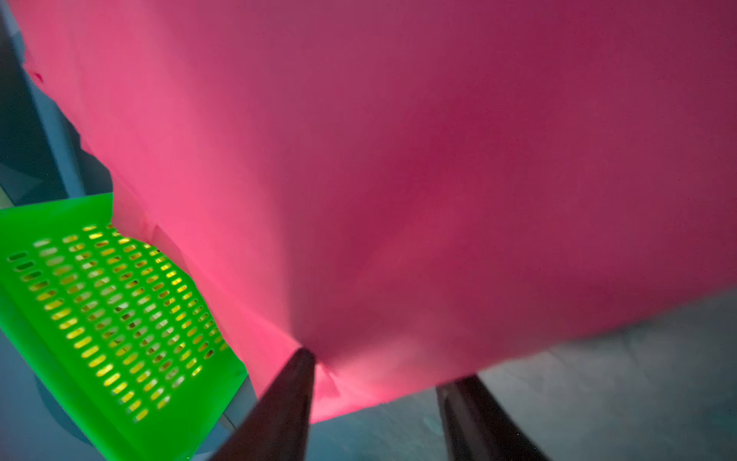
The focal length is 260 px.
What's the distance to the point at (581, 443) from the camera position in centimeters?
9.2
between the point at (64, 377) and the point at (197, 430) which is further from camera
point at (197, 430)
Kindly provide the distance between the point at (581, 443) and the point at (164, 410). Answer in centimeters.
23.5
depth of the point at (164, 410)
Answer in centimeters.
17.6
Along the viewing direction, how far away is the point at (318, 360) in centimeters?
10.1
Can you tell how far the point at (302, 342) is from the camera in centimeters?
10.4
Between the point at (302, 342) and the point at (64, 377), what's the distance in centimeters?
15.9
What's the camera depth reading for the point at (466, 431) in centimeters?
6.8
